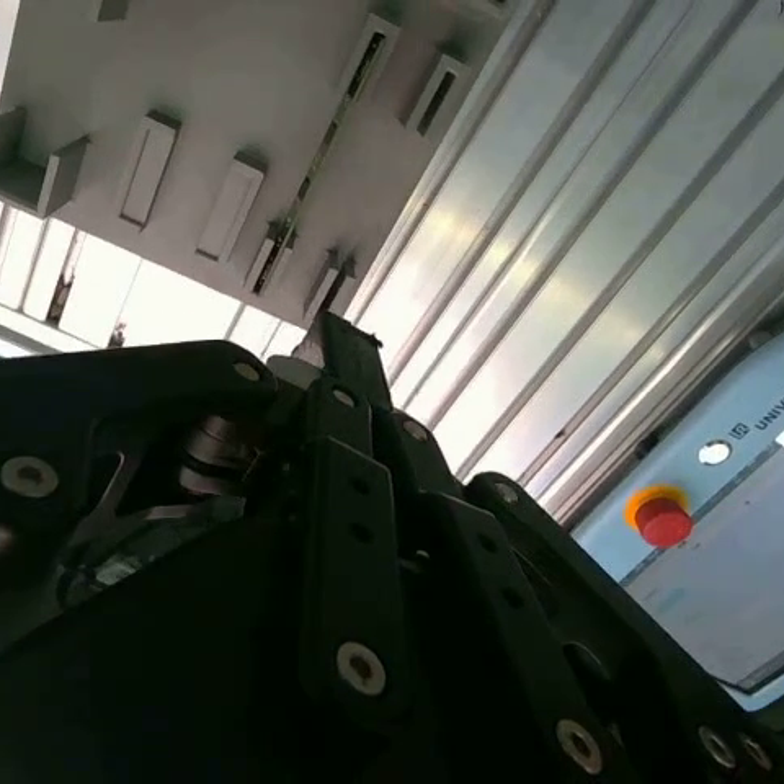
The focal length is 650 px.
### Find the true width of the red button at (x=663, y=523). Round it.
3 cm

